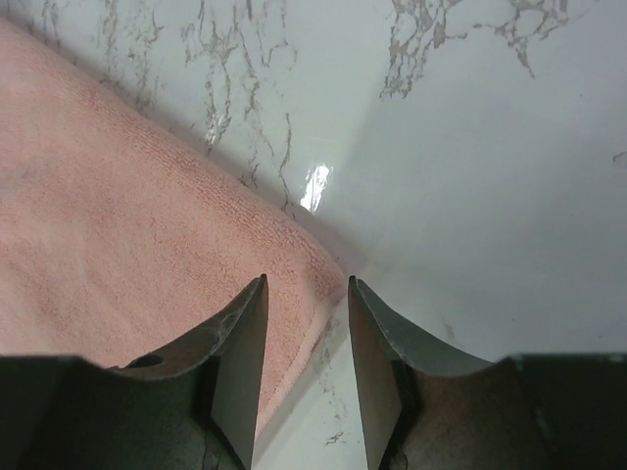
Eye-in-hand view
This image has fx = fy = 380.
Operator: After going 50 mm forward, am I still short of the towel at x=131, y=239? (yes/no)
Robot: Yes.
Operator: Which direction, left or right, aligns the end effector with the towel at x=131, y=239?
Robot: Left.
